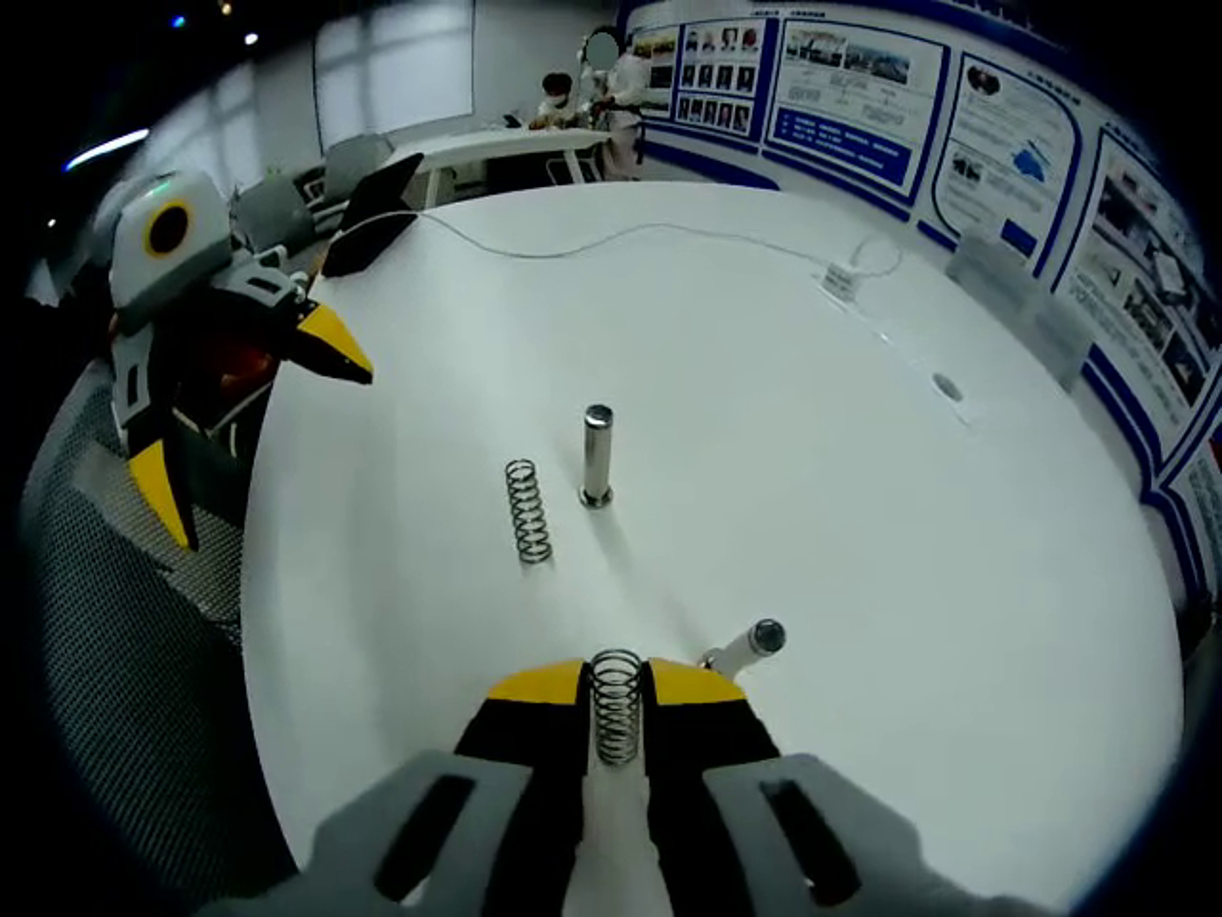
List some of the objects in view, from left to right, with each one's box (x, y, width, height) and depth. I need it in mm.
- white table: [242, 183, 940, 730], 228 mm
- white table: [390, 128, 219, 80], 1301 mm
- silver metal pin: [580, 405, 33, 103], 192 mm
- silver metal pin: [699, 619, 88, 61], 107 mm

